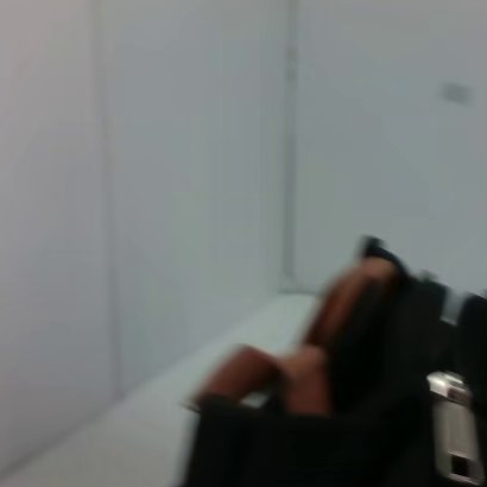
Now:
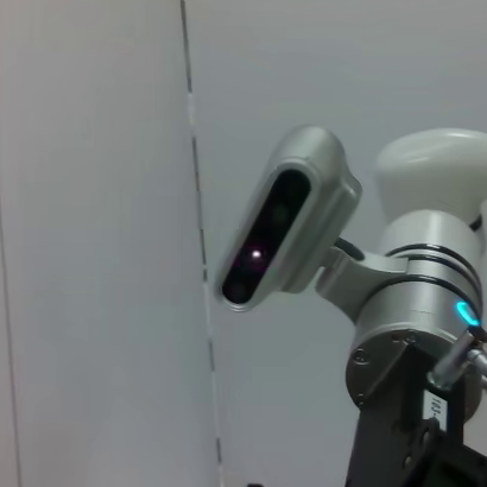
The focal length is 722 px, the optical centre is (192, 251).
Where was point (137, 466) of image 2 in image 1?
[217, 244]
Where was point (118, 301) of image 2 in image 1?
[212, 79]
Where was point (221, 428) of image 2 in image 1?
[297, 222]
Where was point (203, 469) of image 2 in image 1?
[276, 258]
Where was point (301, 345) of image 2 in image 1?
[390, 146]
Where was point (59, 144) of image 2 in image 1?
out of view
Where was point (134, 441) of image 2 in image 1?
[216, 220]
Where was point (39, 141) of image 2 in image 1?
out of view
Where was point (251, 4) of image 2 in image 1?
out of view
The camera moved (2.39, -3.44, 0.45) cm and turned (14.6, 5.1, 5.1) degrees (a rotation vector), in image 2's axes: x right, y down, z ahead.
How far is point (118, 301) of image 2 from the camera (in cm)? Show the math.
Match in image 1: (212, 79)
Lens distortion: small
Without the rotation = (212, 79) rotated by (-14.6, -5.1, -5.1) degrees = (141, 268)
Parallax in y = 268 - 301 = -33 px
Pixels from centre = 268 - 251 = 17 px
Depth = (focal length × move down - pixels from centre × move ahead) / parallax = (722 × (-3.44) - 17 × 0.45) / (-33) = (-2483.68 - 7.65) / (-33) = -2491.33 / (-33) = 75.5 cm
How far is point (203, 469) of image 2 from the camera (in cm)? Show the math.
Match in image 1: (276, 258)
Lens distortion: small
Without the rotation = (276, 258) rotated by (-14.6, -5.1, -5.1) degrees = (222, 441)
Parallax in y = 441 - 469 = -28 px
Pixels from centre = 441 - 251 = 190 px
Depth = (focal length × move down - pixels from centre × move ahead) / parallax = (722 × (-3.44) - 190 × 0.45) / (-28) = (-2483.68 - 85.5) / (-28) = -2569.18 / (-28) = 91.8 cm
